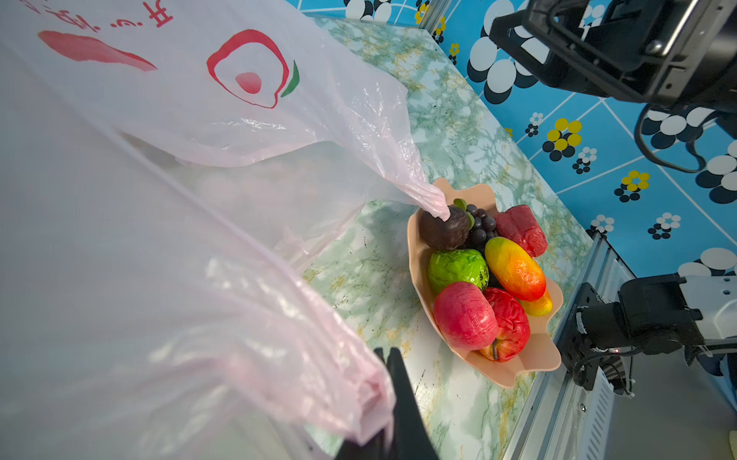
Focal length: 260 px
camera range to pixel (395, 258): 34.9 centimeters
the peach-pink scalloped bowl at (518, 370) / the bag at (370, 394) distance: 30.0 centimeters
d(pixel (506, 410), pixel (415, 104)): 50.6 centimeters
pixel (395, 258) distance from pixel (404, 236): 3.9 centimeters
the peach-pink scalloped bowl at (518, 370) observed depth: 29.4 centimeters
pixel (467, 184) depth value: 50.1 centimeters
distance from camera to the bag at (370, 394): 7.0 centimeters
